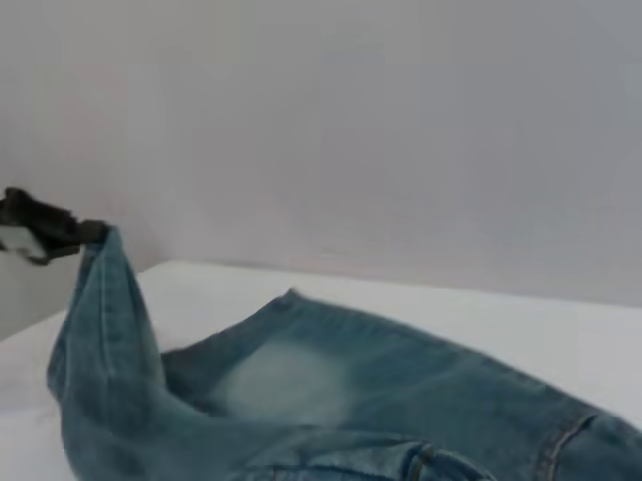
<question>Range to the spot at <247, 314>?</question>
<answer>67 cm.</answer>
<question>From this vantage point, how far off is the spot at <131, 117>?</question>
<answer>84 cm.</answer>
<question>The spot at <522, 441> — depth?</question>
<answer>38 cm.</answer>
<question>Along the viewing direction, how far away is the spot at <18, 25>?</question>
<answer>92 cm.</answer>
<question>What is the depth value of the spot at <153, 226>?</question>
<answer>93 cm.</answer>
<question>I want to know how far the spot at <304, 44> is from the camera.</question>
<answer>58 cm.</answer>
